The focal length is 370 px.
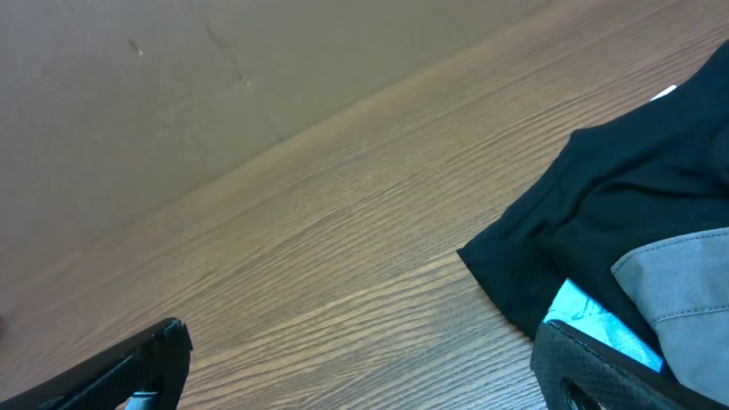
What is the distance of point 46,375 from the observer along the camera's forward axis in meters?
0.434

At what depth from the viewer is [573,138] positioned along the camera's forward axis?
31.7 cm

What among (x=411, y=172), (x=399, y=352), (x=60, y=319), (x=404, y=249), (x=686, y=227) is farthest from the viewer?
(x=60, y=319)

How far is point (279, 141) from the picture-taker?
62.7cm

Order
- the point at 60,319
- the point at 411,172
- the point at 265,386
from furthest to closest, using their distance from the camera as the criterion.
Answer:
the point at 60,319
the point at 411,172
the point at 265,386

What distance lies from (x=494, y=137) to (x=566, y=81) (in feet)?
0.355

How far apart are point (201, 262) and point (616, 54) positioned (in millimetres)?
540

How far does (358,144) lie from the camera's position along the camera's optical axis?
0.507 m

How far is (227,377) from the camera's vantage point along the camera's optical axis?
312 mm

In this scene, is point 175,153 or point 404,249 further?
point 175,153

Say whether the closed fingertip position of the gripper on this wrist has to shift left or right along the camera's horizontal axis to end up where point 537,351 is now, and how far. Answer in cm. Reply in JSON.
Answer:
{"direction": "right", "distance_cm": 4.5}

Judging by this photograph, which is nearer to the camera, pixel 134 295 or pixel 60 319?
pixel 134 295

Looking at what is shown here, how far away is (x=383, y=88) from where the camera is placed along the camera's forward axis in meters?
0.600

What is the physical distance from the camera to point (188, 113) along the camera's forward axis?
57.6cm

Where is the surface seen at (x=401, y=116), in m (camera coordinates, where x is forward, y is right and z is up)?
(0.509, 0.056, 0.119)

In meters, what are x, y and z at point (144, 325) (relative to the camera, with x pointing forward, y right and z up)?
(0.421, -0.249, -0.140)

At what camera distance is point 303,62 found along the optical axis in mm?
559

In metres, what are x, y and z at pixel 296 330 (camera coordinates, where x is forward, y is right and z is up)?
(0.316, -0.055, -0.109)

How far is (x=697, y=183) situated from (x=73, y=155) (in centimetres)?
76.2

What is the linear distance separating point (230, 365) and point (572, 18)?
1.930 feet

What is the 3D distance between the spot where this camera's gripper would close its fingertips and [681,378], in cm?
15.8

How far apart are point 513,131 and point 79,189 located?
0.681m

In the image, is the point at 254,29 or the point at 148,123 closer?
the point at 254,29

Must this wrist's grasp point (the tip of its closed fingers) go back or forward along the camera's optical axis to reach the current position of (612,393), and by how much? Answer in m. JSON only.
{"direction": "back", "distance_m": 0.028}

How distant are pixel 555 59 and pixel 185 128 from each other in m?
0.539

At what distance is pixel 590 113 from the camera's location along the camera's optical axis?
349 mm

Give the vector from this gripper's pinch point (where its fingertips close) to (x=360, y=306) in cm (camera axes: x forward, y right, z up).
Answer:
(20.9, 0.0, -5.0)
